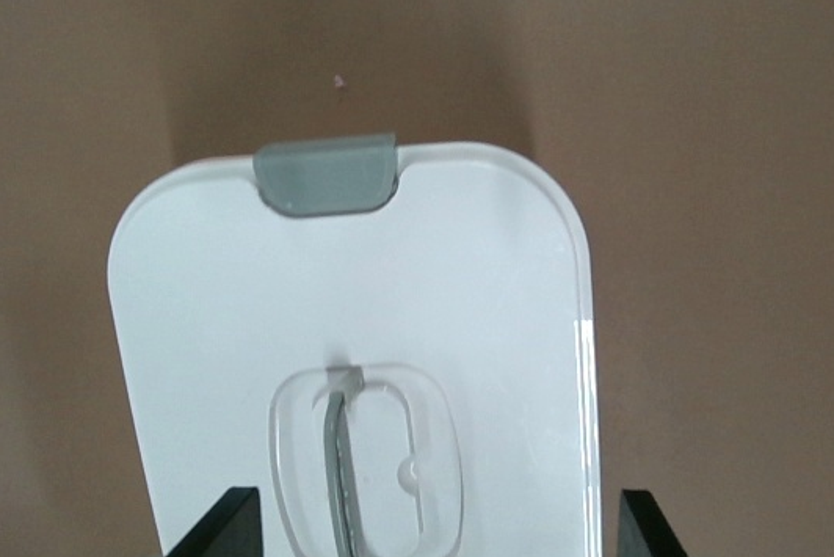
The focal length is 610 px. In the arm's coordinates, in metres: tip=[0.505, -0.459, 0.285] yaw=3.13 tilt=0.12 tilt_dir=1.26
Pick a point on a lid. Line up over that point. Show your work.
Lid: at (370, 356)
Going straight down, the gripper lands at: (466, 367)
Gap right in the picture ≈ -0.045 m
Gap up in the picture ≈ 0.006 m
Picture right, in the arm's axes = (cos(yaw), sin(yaw)) = (cos(3.13), sin(3.13)) = (-1.000, 0.012)
Picture up, in the arm's axes = (-sin(yaw), cos(yaw)) = (-0.012, -1.000)
Move = gap right × picture right + gap up × picture up = -0.045 × (-1.000, 0.012) + 0.006 × (-0.012, -1.000) = (0.045, -0.007) m
Goal = tip + move = (0.505, -0.459) + (0.045, -0.007) = (0.550, -0.466) m
Length of the move = √(0.045² + (-0.007)²) = 0.046 m
Already lined up (within 0.02 m)? 0.046 ≥ 0.02, so no
